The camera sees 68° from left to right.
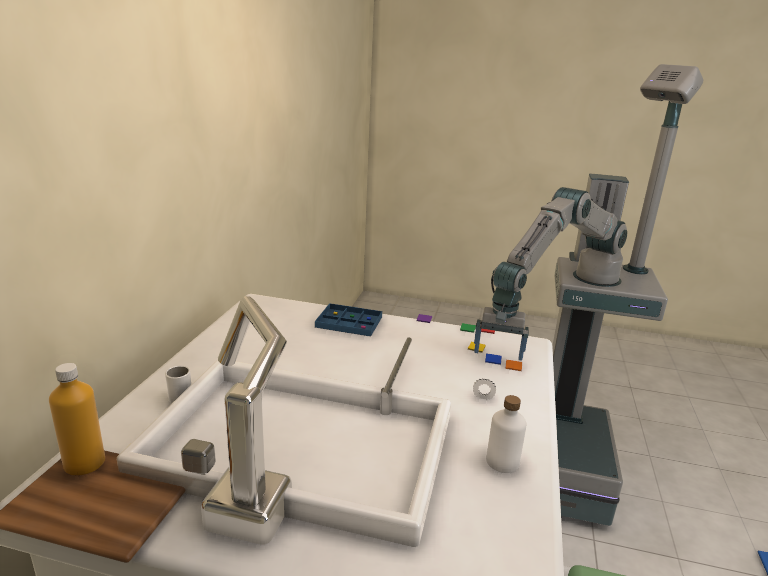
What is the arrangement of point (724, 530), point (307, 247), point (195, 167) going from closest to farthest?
point (195, 167) < point (724, 530) < point (307, 247)

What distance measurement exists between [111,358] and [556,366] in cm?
168.2

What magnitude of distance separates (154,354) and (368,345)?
2.197 ft

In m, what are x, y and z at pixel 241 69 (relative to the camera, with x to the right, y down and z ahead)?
(-0.507, -0.777, 2.027)

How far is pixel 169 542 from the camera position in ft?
3.208

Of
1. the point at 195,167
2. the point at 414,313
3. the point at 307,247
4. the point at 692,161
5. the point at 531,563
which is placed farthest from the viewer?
the point at 414,313

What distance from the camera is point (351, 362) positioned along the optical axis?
155.4 centimetres

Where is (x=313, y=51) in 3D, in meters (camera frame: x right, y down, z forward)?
(-0.329, -1.102, 2.657)

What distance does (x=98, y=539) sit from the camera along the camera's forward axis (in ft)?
3.144

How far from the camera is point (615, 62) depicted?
3.298 meters

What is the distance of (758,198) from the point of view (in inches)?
133.18

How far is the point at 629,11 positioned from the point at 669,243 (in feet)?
4.588

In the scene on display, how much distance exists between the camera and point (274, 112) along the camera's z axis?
2.340 meters

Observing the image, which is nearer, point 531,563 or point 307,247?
point 531,563

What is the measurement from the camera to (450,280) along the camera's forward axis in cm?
405.2

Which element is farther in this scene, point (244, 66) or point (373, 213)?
point (373, 213)

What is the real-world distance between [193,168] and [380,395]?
0.993 meters

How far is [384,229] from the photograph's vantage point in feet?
13.216

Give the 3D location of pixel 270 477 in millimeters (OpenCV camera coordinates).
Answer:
(-209, 349, 1049)

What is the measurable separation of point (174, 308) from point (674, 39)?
3.039 m

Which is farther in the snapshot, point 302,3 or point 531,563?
point 302,3

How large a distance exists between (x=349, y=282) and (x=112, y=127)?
2.477 meters

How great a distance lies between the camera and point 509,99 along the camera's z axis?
351.0cm
